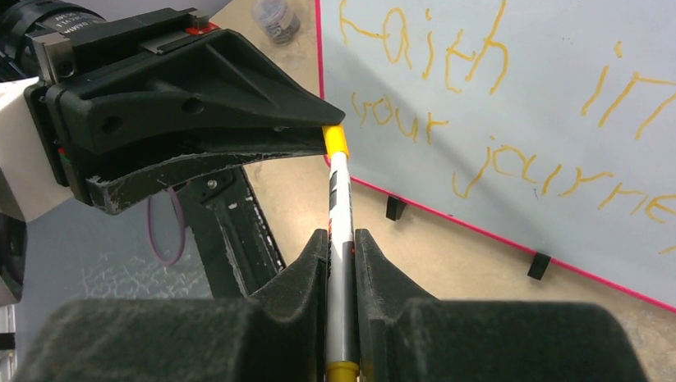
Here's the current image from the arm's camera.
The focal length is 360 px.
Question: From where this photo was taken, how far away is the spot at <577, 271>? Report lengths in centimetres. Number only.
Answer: 32.7

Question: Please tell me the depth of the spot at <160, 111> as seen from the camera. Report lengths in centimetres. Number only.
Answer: 15.0

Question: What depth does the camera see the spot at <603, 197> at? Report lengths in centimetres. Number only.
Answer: 27.8

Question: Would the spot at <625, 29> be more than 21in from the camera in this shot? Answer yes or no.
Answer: No

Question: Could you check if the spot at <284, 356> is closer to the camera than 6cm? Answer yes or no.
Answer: Yes

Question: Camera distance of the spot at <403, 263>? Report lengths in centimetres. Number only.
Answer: 41.5

